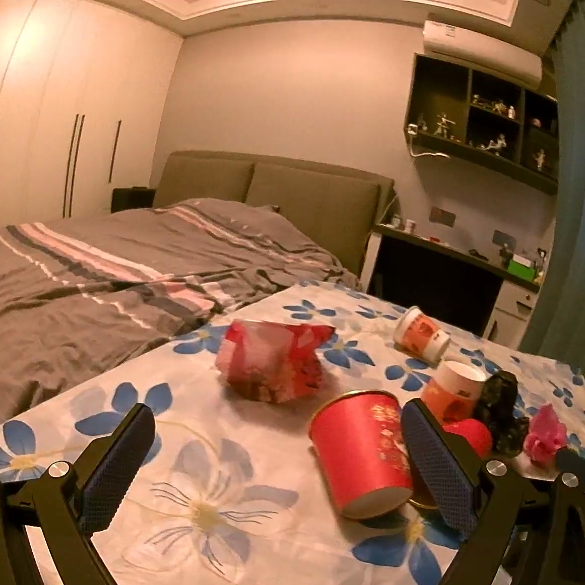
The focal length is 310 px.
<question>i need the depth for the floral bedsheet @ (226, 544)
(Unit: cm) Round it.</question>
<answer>Roughly 15 cm</answer>
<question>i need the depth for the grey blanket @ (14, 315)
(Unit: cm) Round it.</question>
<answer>Roughly 51 cm</answer>
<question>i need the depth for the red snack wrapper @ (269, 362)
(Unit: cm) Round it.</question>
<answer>Roughly 29 cm</answer>
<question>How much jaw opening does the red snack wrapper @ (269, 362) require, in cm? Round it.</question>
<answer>Roughly 11 cm</answer>
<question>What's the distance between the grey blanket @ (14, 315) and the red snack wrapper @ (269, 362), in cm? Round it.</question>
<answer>Roughly 63 cm</answer>
